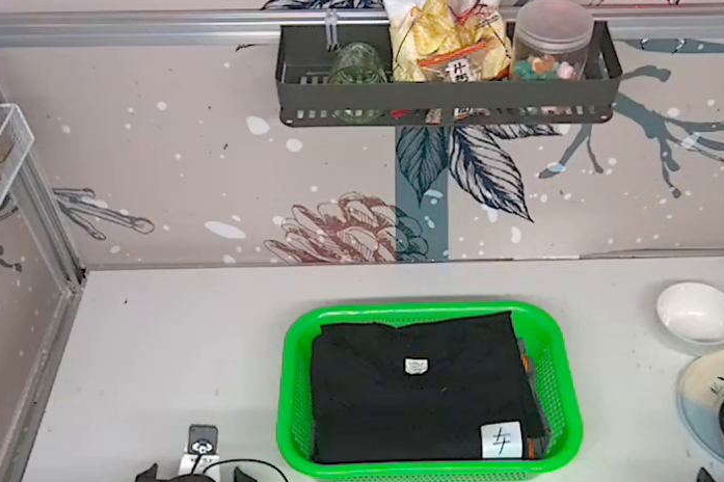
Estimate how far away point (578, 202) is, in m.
1.227
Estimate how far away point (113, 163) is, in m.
1.135
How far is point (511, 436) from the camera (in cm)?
93.6
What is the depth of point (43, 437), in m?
1.035
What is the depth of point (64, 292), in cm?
126.9
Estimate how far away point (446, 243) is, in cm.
126.4
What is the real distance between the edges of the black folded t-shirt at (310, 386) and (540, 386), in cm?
31.0
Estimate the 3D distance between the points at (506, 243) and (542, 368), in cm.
28.4
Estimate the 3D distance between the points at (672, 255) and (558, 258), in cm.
20.1
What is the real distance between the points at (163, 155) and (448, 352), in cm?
51.4
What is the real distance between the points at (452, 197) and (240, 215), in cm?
34.2
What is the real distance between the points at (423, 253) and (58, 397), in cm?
60.5
